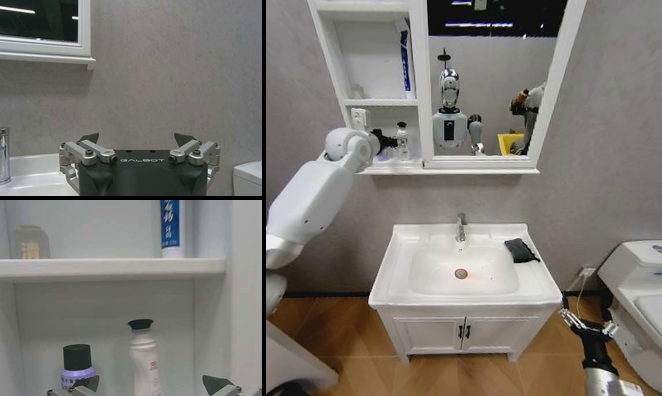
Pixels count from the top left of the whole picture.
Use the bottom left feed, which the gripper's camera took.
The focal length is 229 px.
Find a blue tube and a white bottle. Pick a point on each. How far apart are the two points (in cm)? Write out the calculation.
Blue tube: at (171, 221), depth ≈ 32.5 cm
White bottle: at (144, 359), depth ≈ 31.7 cm
Gap in the image plane ≈ 20.2 cm
Depth gap = 32.5 - 31.7 = 0.8 cm
Total distance = √(gap in the image plane² + depth gap²) = √(20.2² + 0.8²) = 20.2 cm
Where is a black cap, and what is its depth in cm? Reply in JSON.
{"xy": [77, 364], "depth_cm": 28.6}
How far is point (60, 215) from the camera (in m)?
0.315
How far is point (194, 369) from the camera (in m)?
0.388
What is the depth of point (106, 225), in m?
0.329
